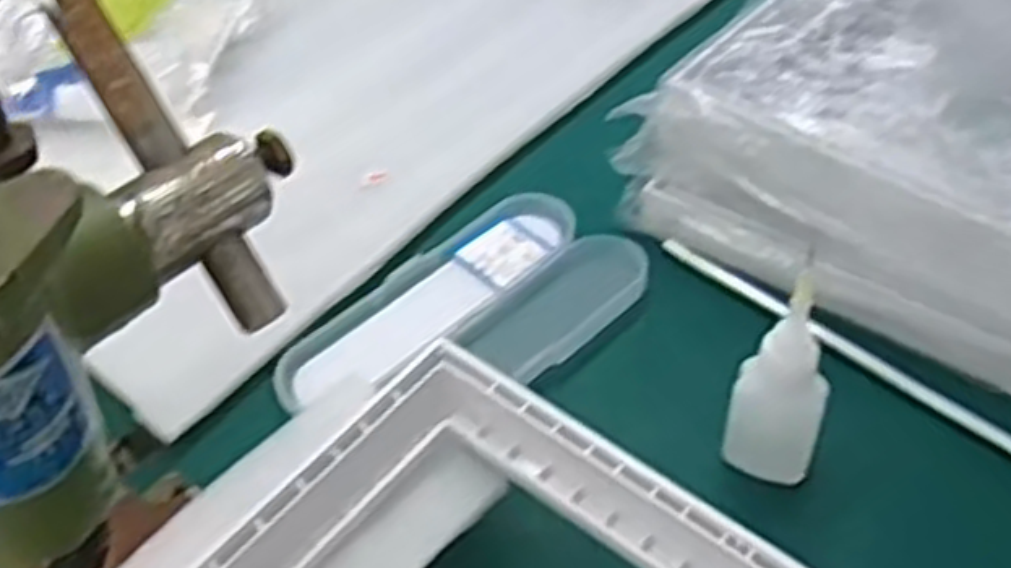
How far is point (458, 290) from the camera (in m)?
0.52
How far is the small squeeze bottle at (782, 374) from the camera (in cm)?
43.1
